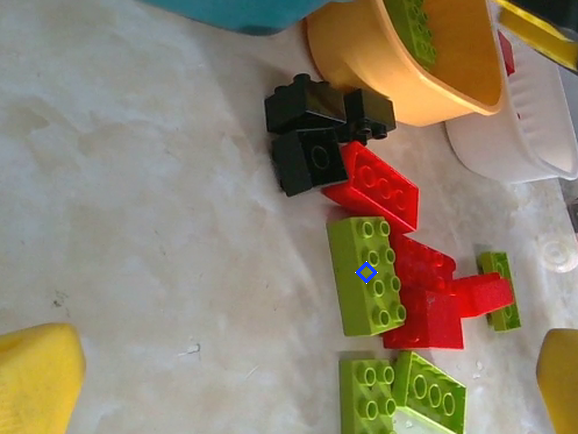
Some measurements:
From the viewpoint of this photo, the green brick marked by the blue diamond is 10 inches away.
